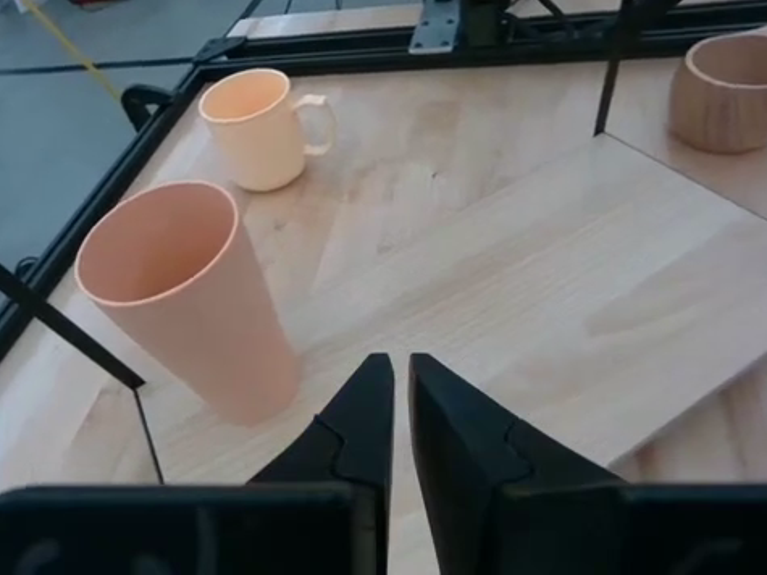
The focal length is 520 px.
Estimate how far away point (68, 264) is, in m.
0.499
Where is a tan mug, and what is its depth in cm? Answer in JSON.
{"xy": [260, 147], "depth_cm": 47.5}
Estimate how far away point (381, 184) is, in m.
0.496
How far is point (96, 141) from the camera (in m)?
2.382
